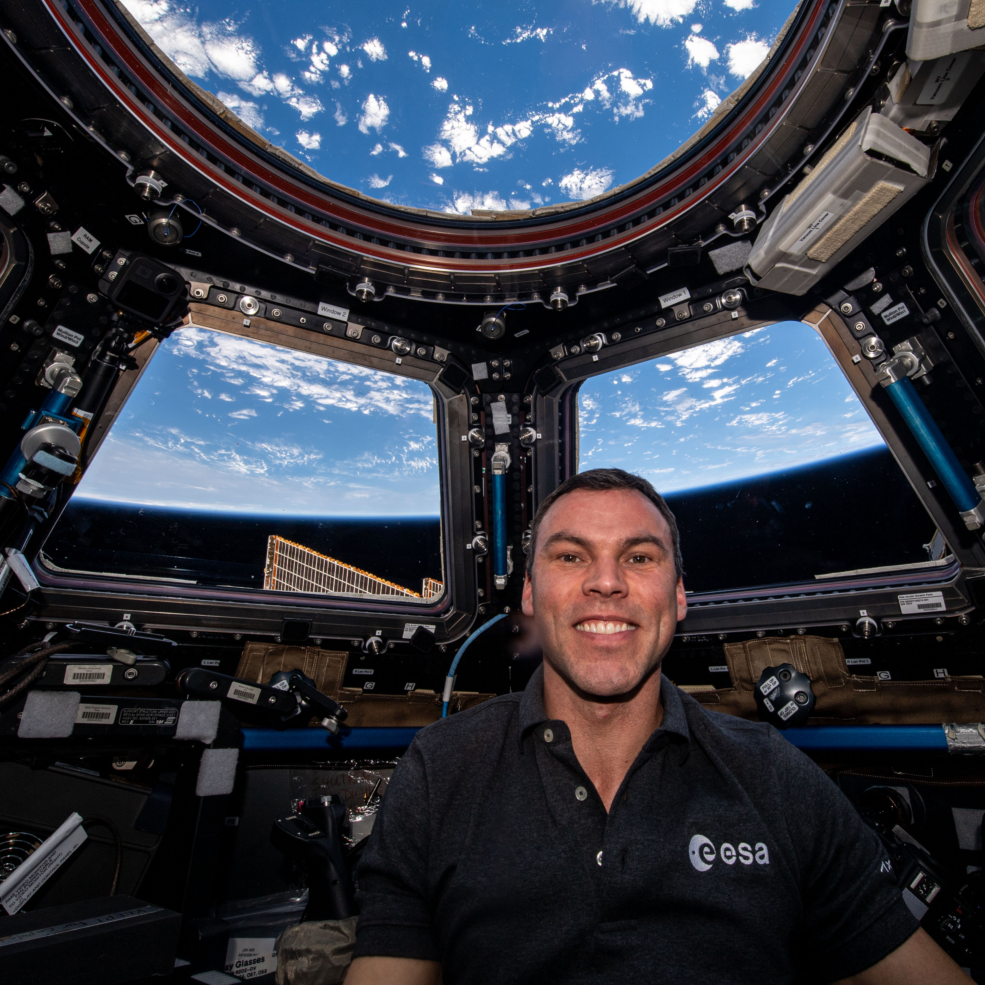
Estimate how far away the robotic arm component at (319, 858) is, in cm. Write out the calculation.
Opposite edges: (307, 799), (320, 920)
True span ≈ 16.0 cm
Span in the image = sqrt((320 - 307)^2 + (920 - 799)^2) = 122 px
Focal length ≈ 630 px
Distance from the camera = focal length * true span / span in the image = 630 * 16.0 / 122 = 82.6 cm
